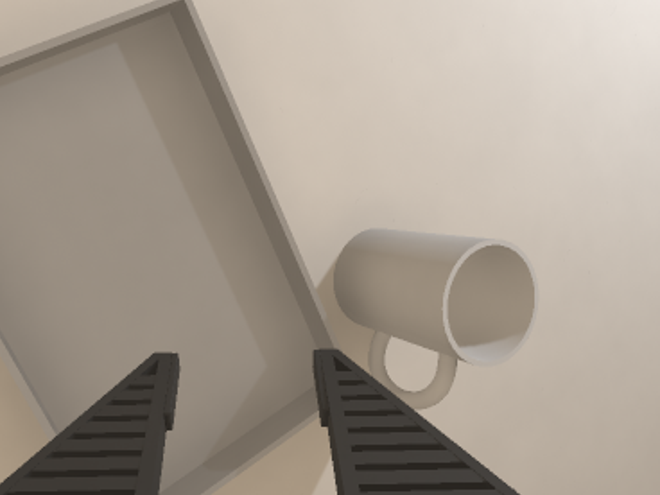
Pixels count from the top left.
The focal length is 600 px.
Can you tell if the mug at 415,300 is more than 500 mm away from the camera?
no
depth from camera for the spot at pixel 546,470
(Unit: mm) Answer in a sentence.
The spot at pixel 546,470 is at a depth of 517 mm.
How far away does the spot at pixel 58,131 sit from the point where this was shot? (Unit: mm) Answer in a sentence.
From where the picture was taken, the spot at pixel 58,131 is about 294 mm away.
Is the spot at pixel 67,78 nearer to the camera than the spot at pixel 176,345, or the other way round? Answer in a sentence.
Of the spot at pixel 176,345 and the spot at pixel 67,78, nearest the camera position is the spot at pixel 67,78.
Depth of the tray at 119,234 from the viewer? (Unit: mm) Answer in a sentence.
The tray at 119,234 has a depth from the camera of 315 mm.
